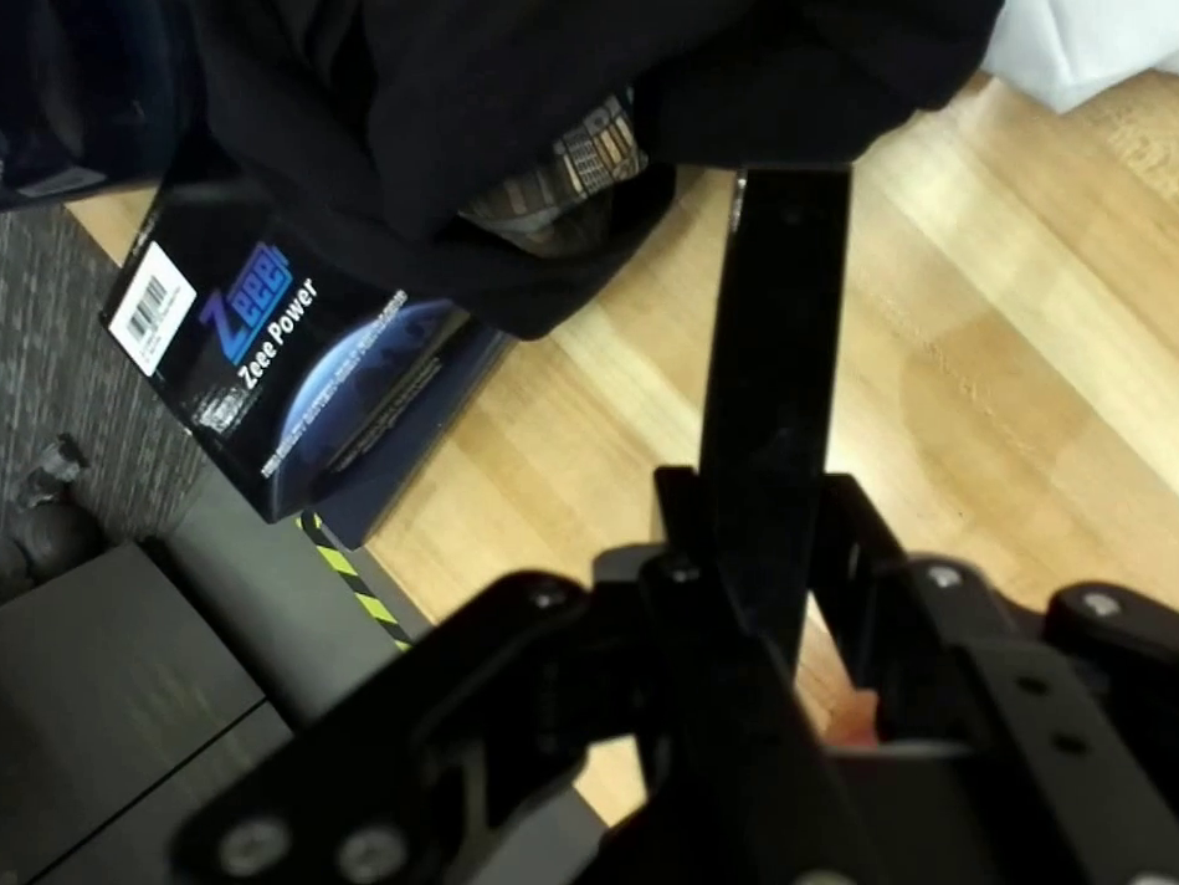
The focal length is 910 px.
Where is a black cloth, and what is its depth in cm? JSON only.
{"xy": [391, 93], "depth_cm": 25.6}
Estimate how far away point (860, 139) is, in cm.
25.4
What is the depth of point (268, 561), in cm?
227.4
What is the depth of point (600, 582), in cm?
13.3
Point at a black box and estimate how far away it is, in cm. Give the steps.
Location: (314, 371)
Opposite edges: (129, 256), (425, 454)
Apparent size = √((425 − 129)² + (454 − 256)²) = 356 px
Real size ≈ 15.4 cm
Depth = focal length × real size / apparent size = 910 × 15.4 / 356 = 39.4 cm
